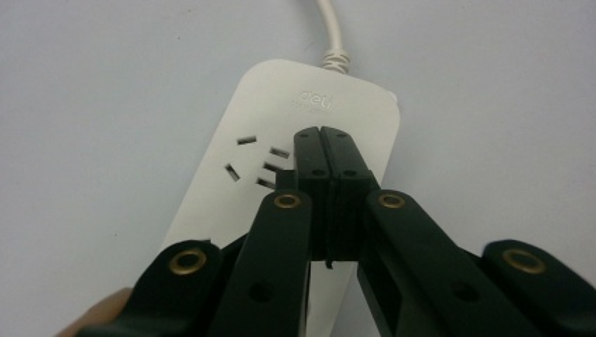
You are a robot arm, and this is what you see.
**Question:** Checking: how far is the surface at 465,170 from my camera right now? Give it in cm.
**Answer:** It's roughly 13.5 cm from the lens.

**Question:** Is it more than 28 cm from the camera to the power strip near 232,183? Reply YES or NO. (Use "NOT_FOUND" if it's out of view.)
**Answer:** NO

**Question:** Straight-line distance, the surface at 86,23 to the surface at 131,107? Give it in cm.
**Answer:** Looks like 7.5 cm.

